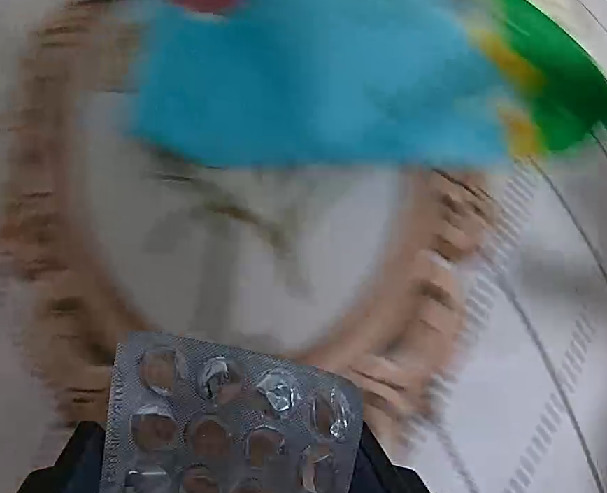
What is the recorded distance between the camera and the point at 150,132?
0.18 m

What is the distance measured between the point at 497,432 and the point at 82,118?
0.23 meters

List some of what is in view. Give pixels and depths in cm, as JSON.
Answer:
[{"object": "round printed tablecloth", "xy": [567, 398], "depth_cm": 16.2}]

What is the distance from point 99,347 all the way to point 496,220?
17.6 centimetres

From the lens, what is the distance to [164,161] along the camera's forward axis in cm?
17.3

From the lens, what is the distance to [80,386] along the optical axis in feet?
0.47

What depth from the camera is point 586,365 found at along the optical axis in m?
0.17

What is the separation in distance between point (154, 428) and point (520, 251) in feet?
0.54

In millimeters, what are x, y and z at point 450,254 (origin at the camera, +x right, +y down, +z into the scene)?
(62, 2, 173)

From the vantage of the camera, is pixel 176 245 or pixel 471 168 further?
pixel 471 168

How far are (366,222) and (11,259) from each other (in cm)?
15.1

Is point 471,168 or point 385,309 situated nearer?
point 385,309

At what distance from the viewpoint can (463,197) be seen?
18.2 centimetres

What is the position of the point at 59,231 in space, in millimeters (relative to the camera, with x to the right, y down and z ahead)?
(-101, -9, 160)

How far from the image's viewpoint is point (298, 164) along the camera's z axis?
179 millimetres

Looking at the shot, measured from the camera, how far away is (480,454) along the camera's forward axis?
0.15 m

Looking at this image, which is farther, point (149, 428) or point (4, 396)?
point (4, 396)

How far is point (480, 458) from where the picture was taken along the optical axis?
0.15 metres
